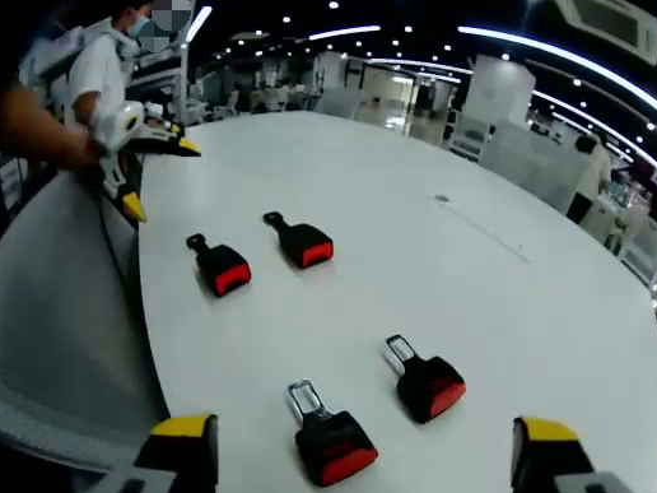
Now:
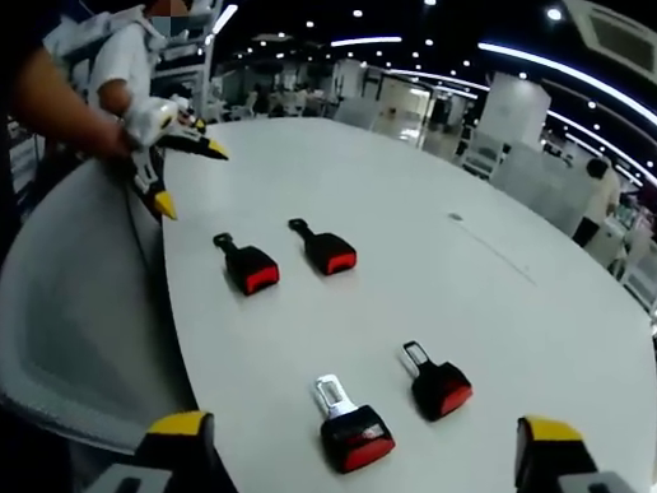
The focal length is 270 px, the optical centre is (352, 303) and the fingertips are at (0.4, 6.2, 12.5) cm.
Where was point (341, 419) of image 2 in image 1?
[317, 428]
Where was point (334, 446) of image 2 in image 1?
[310, 458]
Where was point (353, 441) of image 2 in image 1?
[331, 452]
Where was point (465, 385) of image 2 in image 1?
[457, 381]
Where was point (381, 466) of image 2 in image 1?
[365, 477]
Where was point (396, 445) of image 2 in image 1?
[379, 455]
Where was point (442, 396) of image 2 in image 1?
[431, 396]
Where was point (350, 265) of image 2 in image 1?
[327, 257]
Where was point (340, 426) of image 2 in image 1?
[316, 436]
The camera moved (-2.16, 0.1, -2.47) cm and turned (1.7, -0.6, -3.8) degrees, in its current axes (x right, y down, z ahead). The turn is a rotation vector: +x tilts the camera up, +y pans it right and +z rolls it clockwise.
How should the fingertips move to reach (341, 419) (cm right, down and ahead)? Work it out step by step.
Same point in image 1: (317, 428)
Lens distortion: too large to triangulate
Depth ≈ 20.2 cm
Right of the camera ≈ -0.8 cm
Down from the camera ≈ 9.3 cm
From the fingertips = (right, down, depth) − fingertips = (-0.8, 9.3, 20.2) − (0.4, 6.2, 12.5) = (-1.2, 3.1, 7.7) cm
Would closing now pinch that exact spot? no
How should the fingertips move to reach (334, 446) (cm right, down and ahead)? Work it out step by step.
Same point in image 1: (310, 458)
Lens distortion: too large to triangulate
Depth ≈ 18.9 cm
Right of the camera ≈ -1.4 cm
Down from the camera ≈ 11.2 cm
From the fingertips = (right, down, depth) − fingertips = (-1.4, 11.2, 18.9) − (0.4, 6.2, 12.5) = (-1.8, 5.0, 6.4) cm
Would closing now pinch that exact spot? no
